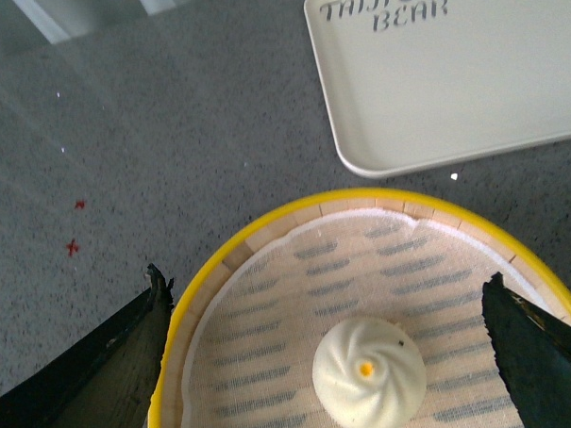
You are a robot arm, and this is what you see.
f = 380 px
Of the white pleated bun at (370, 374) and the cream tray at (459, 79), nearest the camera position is the white pleated bun.
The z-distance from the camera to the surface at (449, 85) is 338 mm.
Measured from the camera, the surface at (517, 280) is 195 mm away.
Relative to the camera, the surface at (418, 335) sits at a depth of 214 mm.
